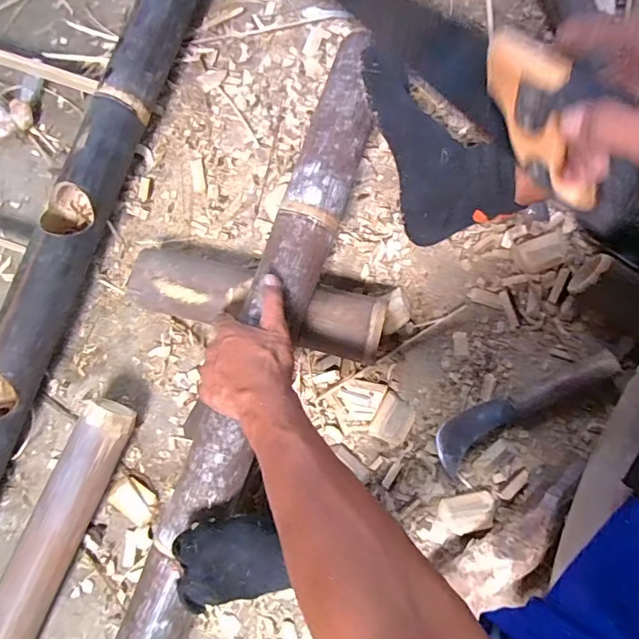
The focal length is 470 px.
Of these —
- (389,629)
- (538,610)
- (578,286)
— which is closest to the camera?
(389,629)

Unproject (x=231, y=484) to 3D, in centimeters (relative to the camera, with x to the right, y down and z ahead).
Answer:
(-9.2, 17.3, 49.2)

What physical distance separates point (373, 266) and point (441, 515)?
12.53 inches

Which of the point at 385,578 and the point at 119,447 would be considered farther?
the point at 119,447

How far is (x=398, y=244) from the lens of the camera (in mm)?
615

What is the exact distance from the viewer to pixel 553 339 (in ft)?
1.955

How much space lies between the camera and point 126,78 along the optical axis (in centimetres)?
56.6

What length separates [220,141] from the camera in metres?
0.642

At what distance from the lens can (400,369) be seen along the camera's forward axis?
1.959 ft

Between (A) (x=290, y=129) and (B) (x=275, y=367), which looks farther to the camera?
(A) (x=290, y=129)

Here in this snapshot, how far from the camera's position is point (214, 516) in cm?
47.5

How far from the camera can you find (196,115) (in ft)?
2.123

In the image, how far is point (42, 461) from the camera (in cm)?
57.6

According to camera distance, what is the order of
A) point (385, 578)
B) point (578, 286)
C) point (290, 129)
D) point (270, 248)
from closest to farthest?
point (385, 578)
point (270, 248)
point (578, 286)
point (290, 129)

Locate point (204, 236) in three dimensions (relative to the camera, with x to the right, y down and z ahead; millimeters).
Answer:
(-152, -110, 622)

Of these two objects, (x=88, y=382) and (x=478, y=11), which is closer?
(x=88, y=382)

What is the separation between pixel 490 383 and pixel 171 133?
53.7cm

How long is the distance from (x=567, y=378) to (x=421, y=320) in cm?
18.5

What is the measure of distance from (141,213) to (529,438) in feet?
1.886

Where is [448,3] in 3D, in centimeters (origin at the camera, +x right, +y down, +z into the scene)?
(18.3, -44.9, 66.9)

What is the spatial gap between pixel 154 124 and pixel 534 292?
55.5 cm

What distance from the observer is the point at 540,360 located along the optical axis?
0.597 m

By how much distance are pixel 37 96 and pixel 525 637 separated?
81.3 centimetres
